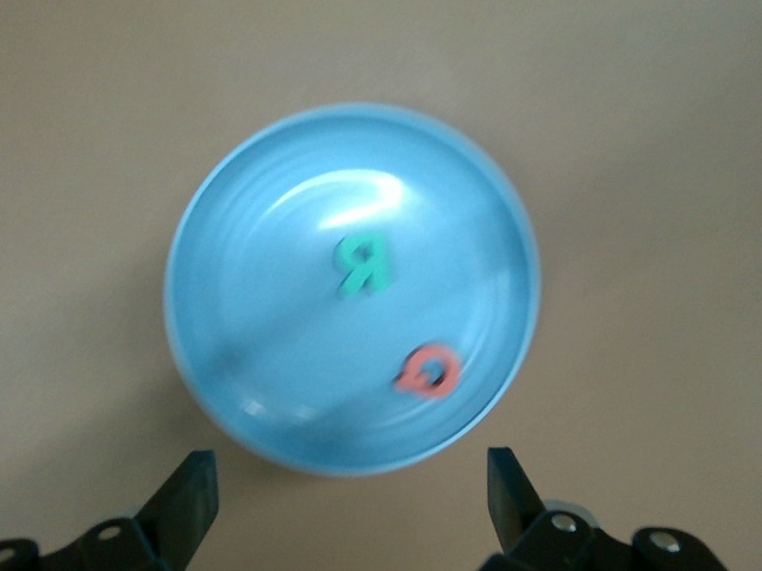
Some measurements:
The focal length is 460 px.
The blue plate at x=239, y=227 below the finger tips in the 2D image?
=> No.
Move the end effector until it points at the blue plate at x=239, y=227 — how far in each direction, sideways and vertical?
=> The offset is 6.5 centimeters left and 8.2 centimeters up.
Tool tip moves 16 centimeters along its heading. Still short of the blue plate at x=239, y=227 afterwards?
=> No.
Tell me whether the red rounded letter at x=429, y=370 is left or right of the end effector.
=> It's right for the red rounded letter at x=429, y=370.
